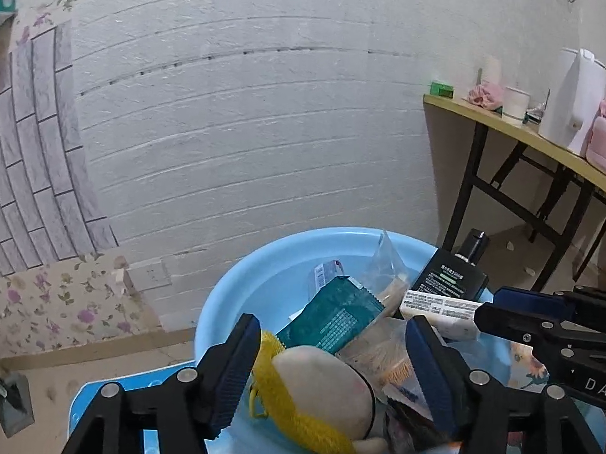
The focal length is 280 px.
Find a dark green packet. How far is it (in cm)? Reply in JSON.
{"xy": [341, 308], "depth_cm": 23.3}
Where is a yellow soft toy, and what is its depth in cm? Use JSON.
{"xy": [321, 404], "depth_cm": 13.0}
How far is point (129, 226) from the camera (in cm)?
57.1
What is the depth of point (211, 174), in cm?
60.4
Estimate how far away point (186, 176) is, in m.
0.58
